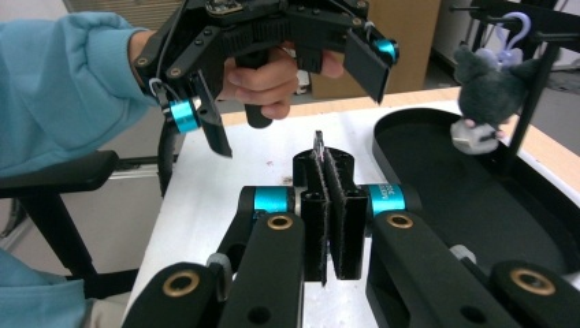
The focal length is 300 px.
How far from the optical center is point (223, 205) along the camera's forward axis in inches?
14.95

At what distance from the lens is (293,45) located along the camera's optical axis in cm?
21.3

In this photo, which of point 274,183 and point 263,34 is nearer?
point 263,34

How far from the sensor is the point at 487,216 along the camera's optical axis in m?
0.33

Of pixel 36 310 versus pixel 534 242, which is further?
pixel 36 310

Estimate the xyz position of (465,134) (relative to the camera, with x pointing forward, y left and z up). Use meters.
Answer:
(0.351, -0.208, 0.034)

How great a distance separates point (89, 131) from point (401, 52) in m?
1.90

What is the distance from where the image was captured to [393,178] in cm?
36.3

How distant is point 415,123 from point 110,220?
1307 mm

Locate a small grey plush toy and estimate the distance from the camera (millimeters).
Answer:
[494,88], 312 millimeters

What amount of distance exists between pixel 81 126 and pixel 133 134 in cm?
172.3

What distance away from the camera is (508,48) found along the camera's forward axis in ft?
1.02

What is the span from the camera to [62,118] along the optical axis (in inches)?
13.04

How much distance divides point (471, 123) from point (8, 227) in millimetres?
1705

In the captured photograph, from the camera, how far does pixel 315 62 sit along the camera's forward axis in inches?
7.68

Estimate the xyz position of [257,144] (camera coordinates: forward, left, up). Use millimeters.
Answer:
(485, 53, 31)

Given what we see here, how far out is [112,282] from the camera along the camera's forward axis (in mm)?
568

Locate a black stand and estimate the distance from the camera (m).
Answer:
[536,89], 0.301 m

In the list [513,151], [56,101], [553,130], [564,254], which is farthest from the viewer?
[553,130]
